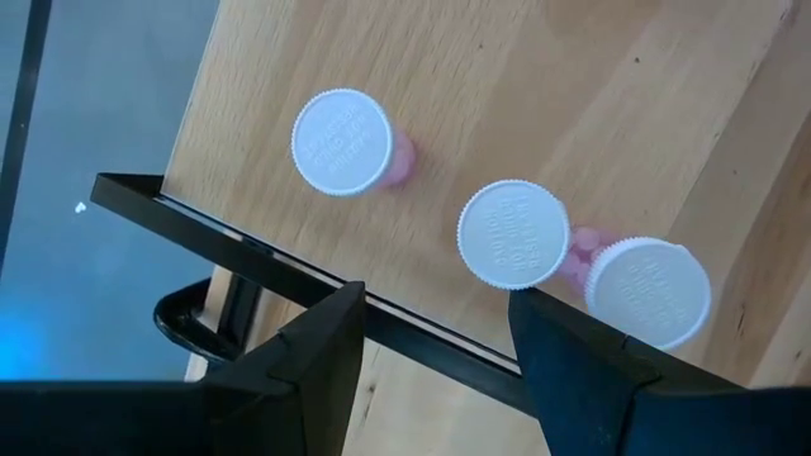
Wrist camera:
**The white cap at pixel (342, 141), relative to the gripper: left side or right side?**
left

